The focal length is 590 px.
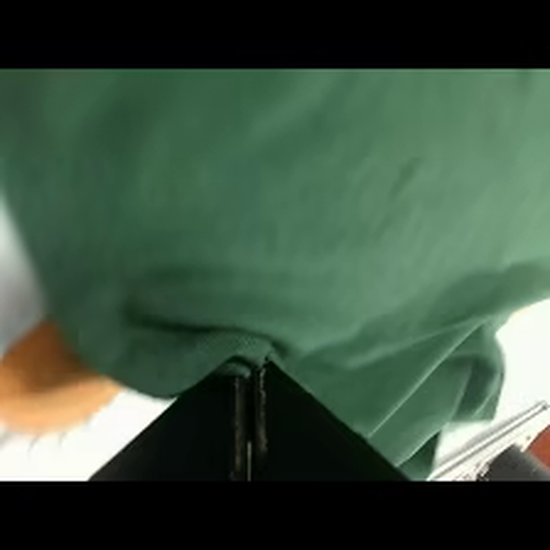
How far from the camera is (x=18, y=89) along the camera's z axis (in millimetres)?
100
